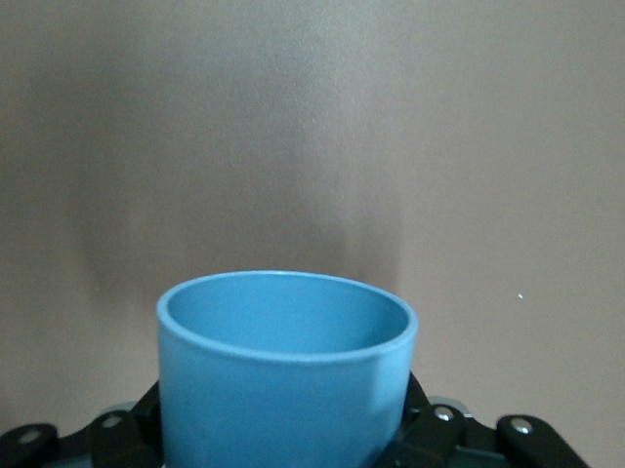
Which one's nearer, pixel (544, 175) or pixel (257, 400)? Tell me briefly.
Should be pixel (257, 400).

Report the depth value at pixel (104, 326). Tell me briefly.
17.2 cm from the camera.

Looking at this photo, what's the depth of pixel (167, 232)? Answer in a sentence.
That's 17.7 cm.

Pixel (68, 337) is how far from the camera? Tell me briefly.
17.0 cm.

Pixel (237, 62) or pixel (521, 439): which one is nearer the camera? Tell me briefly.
Looks like pixel (521, 439).

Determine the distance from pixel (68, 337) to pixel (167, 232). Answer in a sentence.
It comes to 6.4 cm.

